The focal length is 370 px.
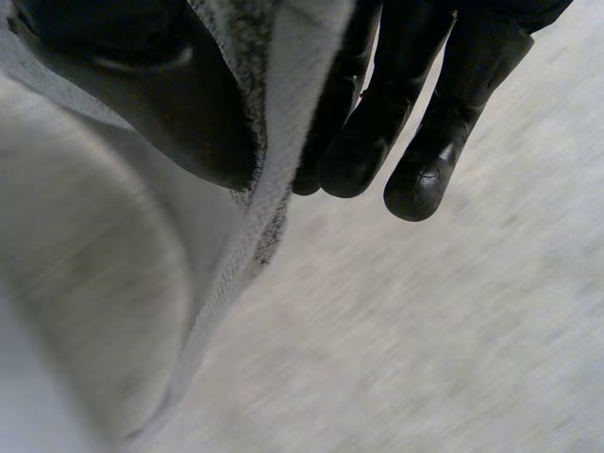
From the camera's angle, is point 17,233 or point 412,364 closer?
point 412,364

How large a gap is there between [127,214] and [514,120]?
572mm

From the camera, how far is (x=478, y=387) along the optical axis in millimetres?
448

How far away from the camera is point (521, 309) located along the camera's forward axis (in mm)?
465

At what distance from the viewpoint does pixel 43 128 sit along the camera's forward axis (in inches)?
23.25

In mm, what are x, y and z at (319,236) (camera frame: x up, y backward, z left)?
(-18, -508, -28)

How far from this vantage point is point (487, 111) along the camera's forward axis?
20.85 inches

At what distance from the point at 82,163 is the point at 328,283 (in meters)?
0.418

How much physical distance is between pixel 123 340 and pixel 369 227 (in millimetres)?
367

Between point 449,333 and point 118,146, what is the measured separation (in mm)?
544

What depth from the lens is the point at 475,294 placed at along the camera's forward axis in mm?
473

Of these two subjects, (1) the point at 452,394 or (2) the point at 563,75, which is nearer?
(1) the point at 452,394

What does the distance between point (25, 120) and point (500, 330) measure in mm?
771

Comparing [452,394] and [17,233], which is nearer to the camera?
[452,394]

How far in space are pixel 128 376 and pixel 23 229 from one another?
0.911 ft

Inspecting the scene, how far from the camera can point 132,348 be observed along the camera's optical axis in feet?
1.632

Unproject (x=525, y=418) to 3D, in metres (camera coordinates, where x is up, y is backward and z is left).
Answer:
(-0.231, -0.436, -0.268)

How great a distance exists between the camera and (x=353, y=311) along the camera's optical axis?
0.481 meters

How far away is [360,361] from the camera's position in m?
0.467

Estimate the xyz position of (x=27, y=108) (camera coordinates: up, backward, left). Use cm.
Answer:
(18.9, -60.3, 44.4)

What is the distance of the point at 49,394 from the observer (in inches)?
18.08
